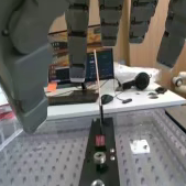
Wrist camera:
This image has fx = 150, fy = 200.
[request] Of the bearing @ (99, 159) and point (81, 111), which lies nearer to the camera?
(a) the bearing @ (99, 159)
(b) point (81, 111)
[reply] a
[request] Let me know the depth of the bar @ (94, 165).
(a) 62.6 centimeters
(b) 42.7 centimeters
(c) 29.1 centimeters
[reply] c
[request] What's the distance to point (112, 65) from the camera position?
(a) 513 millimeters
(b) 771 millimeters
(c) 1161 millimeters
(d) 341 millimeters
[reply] c
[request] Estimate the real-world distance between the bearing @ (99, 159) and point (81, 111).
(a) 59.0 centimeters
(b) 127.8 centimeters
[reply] a
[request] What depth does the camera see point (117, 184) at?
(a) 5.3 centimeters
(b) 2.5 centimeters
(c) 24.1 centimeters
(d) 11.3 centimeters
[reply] c
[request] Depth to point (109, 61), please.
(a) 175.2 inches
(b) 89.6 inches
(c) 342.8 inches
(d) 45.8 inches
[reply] d
